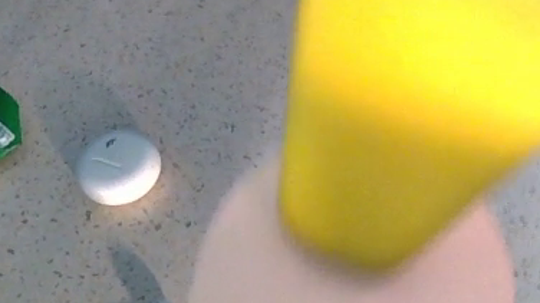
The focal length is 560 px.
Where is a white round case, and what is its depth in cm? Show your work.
Position in the image: (118, 165)
Endpoints: (81, 186), (157, 148)
Apparent size = √((157 - 81)² + (186 - 148)²) = 85 px
Real size ≈ 4.8 cm
Depth = focal length · real size / apparent size = 560 · 4.8 / 85 = 31.6 cm
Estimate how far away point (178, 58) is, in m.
0.400
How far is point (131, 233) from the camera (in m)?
0.316
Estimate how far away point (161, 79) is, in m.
0.389
